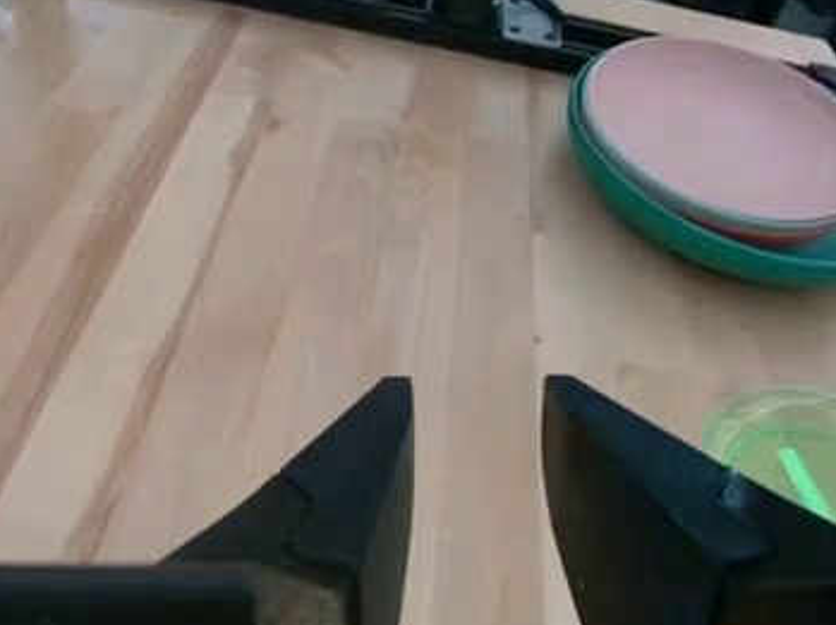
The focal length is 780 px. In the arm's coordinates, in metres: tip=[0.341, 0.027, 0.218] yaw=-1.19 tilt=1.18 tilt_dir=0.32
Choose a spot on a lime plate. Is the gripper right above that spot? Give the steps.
Lime plate: pixel (808, 444)
Spot straight below the gripper: below the image
Gap right in the image ≈ 0.249 m
Gap up in the image ≈ 0.173 m
Image right, in the arm's axes = (cos(yaw), sin(yaw)) = (cos(-1.19), sin(-1.19)) = (0.372, -0.928)
Image up, in the arm's axes = (-sin(yaw), cos(yaw)) = (0.928, 0.372)
Move = gap right × image right + gap up × image up = 0.249 × (0.372, -0.928) + 0.173 × (0.928, 0.372) = (0.253, -0.167) m
Target = tip + move = (0.341, 0.027) + (0.253, -0.167) = (0.594, -0.140) m
Length of the move = √(0.253² + (-0.167)²) = 0.303 m
Lined up (within 0.02 m)? 0.303 ≥ 0.02, so no
